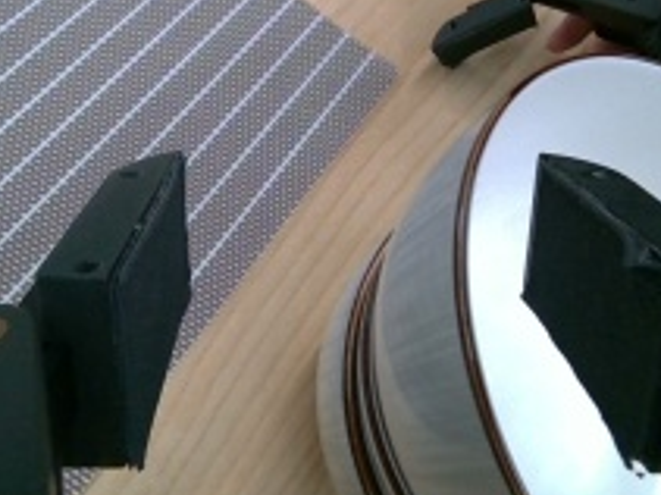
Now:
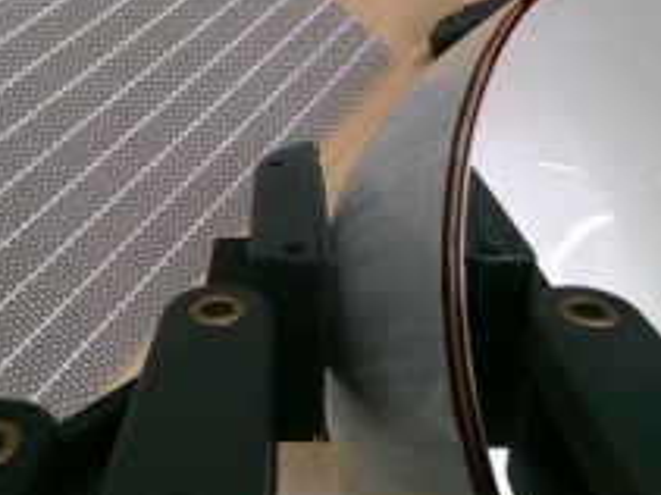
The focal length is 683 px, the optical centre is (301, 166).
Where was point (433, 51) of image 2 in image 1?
[441, 61]
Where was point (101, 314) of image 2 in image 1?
hidden
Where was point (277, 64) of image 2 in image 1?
[261, 100]
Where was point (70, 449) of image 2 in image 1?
on the gripper
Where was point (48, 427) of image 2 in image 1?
on the gripper
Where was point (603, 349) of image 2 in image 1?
on the gripper
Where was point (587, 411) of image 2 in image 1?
on the gripper
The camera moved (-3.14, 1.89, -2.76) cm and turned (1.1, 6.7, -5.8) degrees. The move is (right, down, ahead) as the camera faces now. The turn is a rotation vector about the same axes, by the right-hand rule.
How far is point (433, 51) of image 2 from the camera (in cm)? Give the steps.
Same point in image 1: (441, 61)
Lens distortion: small
Without the rotation = (441, 61) rotated by (-1.1, -6.7, 5.8) degrees = (368, 86)
Shift in x = 368 - 433 = -65 px
Pixels from centre = 368 - 301 = 67 px
Depth = (focal length × move right - pixels from centre × move ahead) / shift = (683 × (-3.14) - 67 × (-2.76)) / (-65) = (-2144.62 - (-184.92)) / (-65) = -1959.7 / (-65) = 30.1 cm
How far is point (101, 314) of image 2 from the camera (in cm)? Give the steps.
Same point in image 1: hidden, so can't triangulate
Depth by eye ≈ 21.0 cm
